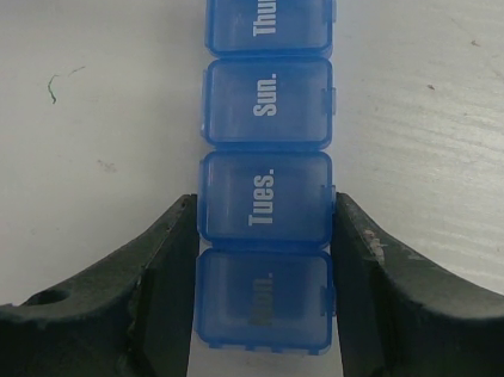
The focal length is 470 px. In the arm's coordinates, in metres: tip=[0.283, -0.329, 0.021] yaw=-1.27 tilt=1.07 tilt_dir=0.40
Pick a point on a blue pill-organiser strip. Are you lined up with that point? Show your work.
Blue pill-organiser strip: pixel (269, 302)
Where the gripper would land if lowered straight down: (265, 203)
Offset right in the image ≈ 0.004 m
Offset up in the image ≈ -0.028 m
Image right, in the arm's axes = (cos(yaw), sin(yaw)) = (cos(-1.27), sin(-1.27)) = (0.296, -0.955)
Image up, in the arm's axes = (-sin(yaw), cos(yaw)) = (0.955, 0.296)
Move = offset right × image right + offset up × image up = 0.004 × (0.296, -0.955) + (-0.028) × (0.955, 0.296) = (-0.026, -0.012) m
Goal = tip + move = (0.283, -0.329) + (-0.026, -0.012) = (0.257, -0.341) m
Length of the move = √((-0.026)² + (-0.012)²) = 0.029 m
Lined up (within 0.02 m)? 0.029 ≥ 0.02, so no
